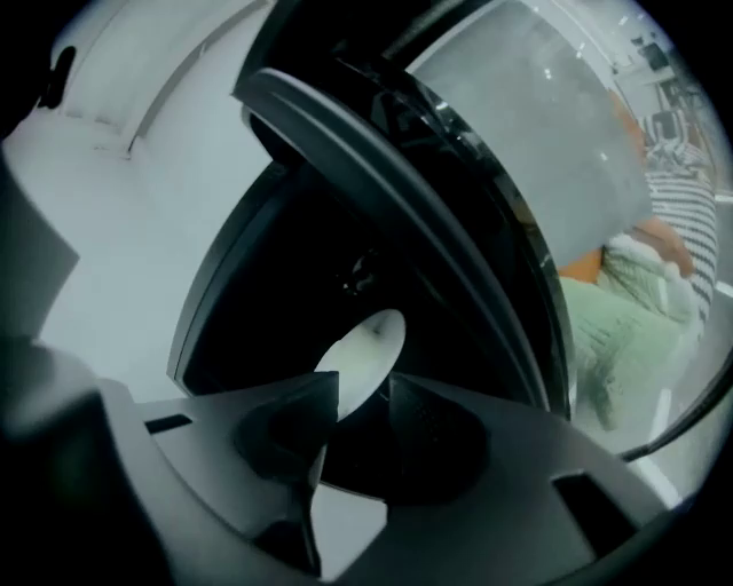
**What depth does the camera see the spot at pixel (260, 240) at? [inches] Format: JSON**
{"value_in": 4.2}

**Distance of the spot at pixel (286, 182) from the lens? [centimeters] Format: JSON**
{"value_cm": 9.4}

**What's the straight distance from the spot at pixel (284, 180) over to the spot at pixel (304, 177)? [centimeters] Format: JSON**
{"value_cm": 1.3}

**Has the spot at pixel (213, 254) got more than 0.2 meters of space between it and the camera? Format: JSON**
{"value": false}

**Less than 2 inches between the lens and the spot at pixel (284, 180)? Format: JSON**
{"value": false}

